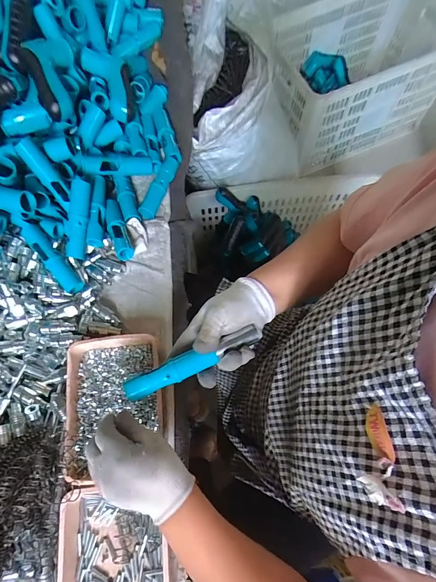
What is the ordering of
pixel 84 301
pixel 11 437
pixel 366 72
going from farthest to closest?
pixel 366 72 → pixel 84 301 → pixel 11 437

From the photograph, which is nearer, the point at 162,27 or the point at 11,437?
the point at 11,437

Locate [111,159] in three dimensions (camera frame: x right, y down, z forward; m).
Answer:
(-0.191, -0.220, 0.567)

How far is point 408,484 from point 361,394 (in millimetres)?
71

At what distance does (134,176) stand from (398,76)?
1052 mm

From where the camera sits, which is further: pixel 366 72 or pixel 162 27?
pixel 366 72

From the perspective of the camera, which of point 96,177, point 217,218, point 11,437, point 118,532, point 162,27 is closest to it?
point 118,532

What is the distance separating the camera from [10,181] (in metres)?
0.462

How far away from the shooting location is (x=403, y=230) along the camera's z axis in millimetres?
282

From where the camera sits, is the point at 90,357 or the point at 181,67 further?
the point at 181,67

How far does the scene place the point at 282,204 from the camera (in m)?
1.027

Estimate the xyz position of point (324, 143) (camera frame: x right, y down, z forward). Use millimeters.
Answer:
(397, -532, 1284)

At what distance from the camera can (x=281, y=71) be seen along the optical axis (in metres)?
1.323

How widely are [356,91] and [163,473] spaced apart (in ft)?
4.254

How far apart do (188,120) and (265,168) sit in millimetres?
361

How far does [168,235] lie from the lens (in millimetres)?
562

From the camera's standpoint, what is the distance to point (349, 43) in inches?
57.49

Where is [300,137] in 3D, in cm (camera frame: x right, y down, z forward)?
(28.7, -52.0, 120.5)

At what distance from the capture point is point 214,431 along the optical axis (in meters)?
0.917

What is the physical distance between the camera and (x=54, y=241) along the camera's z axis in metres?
0.528

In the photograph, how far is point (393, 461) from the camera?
205 millimetres

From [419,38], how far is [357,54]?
319 millimetres

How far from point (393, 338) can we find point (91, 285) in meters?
0.450
